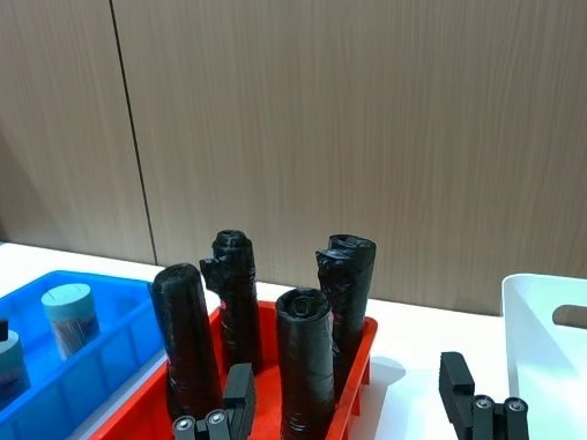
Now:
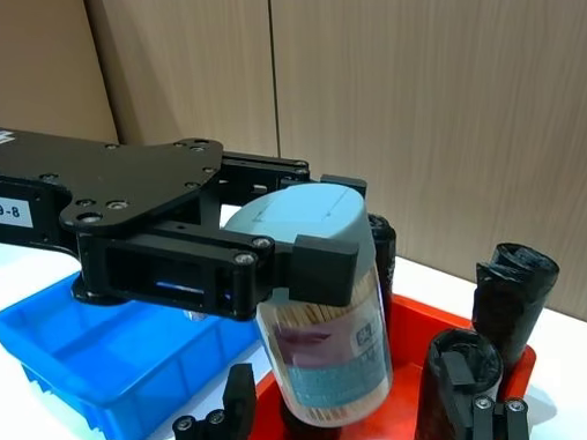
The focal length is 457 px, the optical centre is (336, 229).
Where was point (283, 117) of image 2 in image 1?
[147, 172]
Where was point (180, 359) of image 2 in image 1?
[62, 385]
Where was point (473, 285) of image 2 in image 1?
hidden
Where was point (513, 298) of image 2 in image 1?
[346, 273]
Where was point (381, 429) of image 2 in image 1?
[263, 414]
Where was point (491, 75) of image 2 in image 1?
[317, 118]
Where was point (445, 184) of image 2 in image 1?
[297, 211]
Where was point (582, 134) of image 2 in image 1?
[390, 156]
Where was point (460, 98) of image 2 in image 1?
[297, 139]
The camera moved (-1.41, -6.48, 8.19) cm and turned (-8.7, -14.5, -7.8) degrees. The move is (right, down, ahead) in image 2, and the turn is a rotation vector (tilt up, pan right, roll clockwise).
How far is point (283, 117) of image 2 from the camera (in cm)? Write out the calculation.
Match in image 1: (147, 172)
Lens distortion: small
With the camera's turn undone = (147, 172) rotated by (8.7, 14.5, 7.8) degrees = (281, 89)
Disparity in y = 89 - 117 = -28 px
Pixels from centre = 89 - 229 = -140 px
Depth = (focal length * move down - pixels from centre * move ahead) / disparity = (457 * (-6.48) - (-140) * 8.19) / (-28) = (-2961.36 - (-1146.6)) / (-28) = -1814.76 / (-28) = 64.8 cm
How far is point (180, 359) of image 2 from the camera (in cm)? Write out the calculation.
Match in image 1: (62, 385)
Lens distortion: small
With the camera's turn undone = (62, 385) rotated by (8.7, 14.5, 7.8) degrees = (196, 273)
Disparity in y = 273 - 359 = -86 px
Pixels from centre = 273 - 229 = 44 px
Depth = (focal length * move down - pixels from centre * move ahead) / disparity = (457 * (-6.48) - 44 * 8.19) / (-86) = (-2961.36 - 360.36) / (-86) = -3321.72 / (-86) = 38.6 cm
